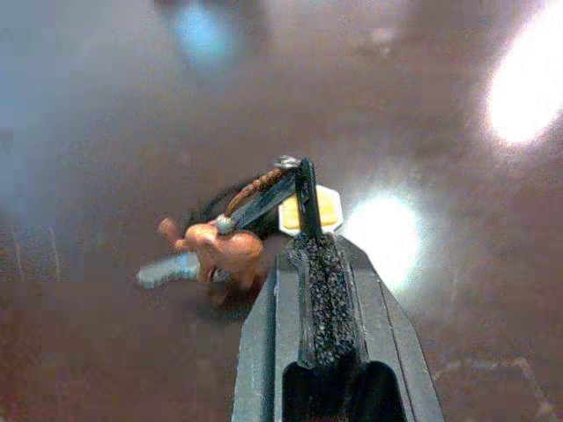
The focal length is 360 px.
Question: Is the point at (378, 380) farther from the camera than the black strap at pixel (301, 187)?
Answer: no

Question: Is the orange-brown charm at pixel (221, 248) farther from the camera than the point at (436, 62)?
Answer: no

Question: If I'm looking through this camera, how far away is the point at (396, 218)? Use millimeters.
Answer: 138 millimeters

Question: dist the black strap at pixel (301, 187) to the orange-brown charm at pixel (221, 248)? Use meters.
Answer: 0.037 meters

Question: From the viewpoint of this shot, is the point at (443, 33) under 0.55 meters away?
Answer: yes

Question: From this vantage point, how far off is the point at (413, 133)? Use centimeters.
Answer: 16.8 centimeters

